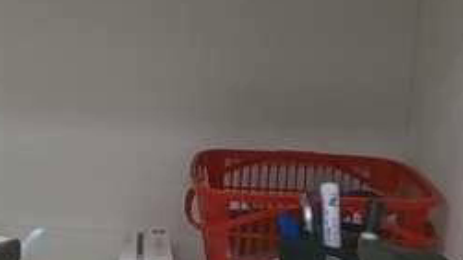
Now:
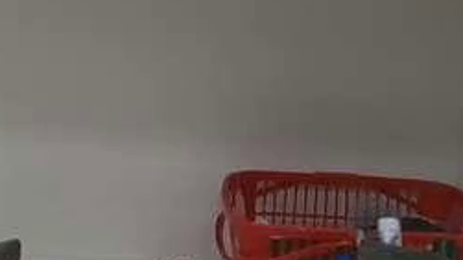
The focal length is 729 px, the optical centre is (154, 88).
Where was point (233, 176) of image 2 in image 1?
[202, 154]
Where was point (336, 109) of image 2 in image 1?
[296, 94]
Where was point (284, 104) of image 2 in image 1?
[249, 89]
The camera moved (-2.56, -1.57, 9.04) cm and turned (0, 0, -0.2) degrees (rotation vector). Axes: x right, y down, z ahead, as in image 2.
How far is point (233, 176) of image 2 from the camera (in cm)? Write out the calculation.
Match in image 1: (202, 154)
Lens distortion: small
With the camera's turn undone = (202, 154) rotated by (0, 0, 0.2) degrees = (202, 154)
Shift in x = 202 − 233 = -31 px
Pixels from centre = 202 − 154 = 48 px
Depth = (focal length × move right − pixels from centre × move ahead) / shift = (729 × (-2.56) − 48 × 9.04) / (-31) = (-1866.24 − 433.92) / (-31) = -2300.16 / (-31) = 74.2 cm
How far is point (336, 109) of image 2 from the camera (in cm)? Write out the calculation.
Match in image 1: (296, 94)
Lens distortion: small
With the camera's turn undone = (296, 94) rotated by (0, 0, 0.2) degrees = (296, 94)
Shift in x = 296 − 336 = -40 px
Pixels from centre = 296 − 154 = 142 px
Depth = (focal length × move right − pixels from centre × move ahead) / shift = (729 × (-2.56) − 142 × 9.04) / (-40) = (-1866.24 − 1283.68) / (-40) = -3149.92 / (-40) = 78.7 cm
